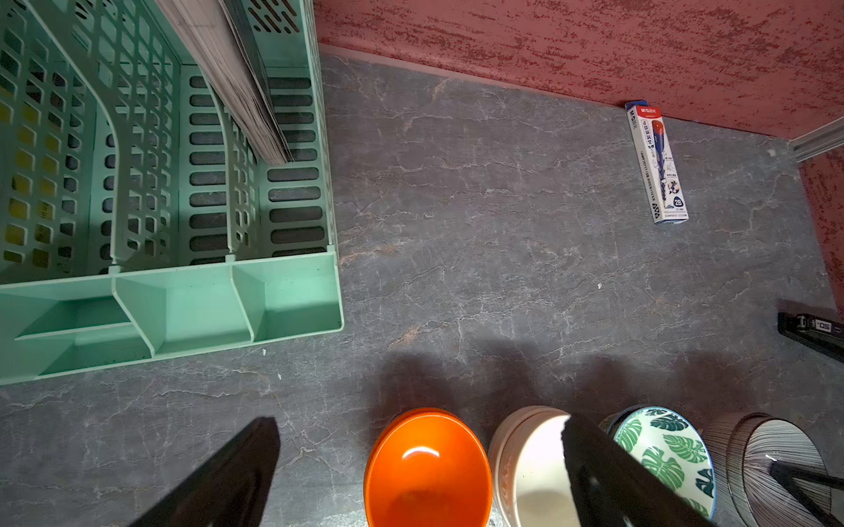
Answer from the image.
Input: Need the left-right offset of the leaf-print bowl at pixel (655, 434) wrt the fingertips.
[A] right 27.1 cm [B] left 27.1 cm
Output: [A]
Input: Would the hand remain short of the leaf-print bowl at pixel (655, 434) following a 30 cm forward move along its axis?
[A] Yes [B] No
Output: [B]
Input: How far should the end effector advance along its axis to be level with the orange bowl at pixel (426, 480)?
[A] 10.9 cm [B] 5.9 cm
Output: [A]
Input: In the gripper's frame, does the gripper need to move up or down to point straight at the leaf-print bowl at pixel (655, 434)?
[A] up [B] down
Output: [B]
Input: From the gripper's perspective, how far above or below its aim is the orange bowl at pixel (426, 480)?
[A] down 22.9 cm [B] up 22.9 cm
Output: [A]
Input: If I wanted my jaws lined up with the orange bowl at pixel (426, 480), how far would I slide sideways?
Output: right 0.8 cm
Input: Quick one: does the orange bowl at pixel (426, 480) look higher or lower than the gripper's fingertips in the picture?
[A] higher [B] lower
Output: [B]
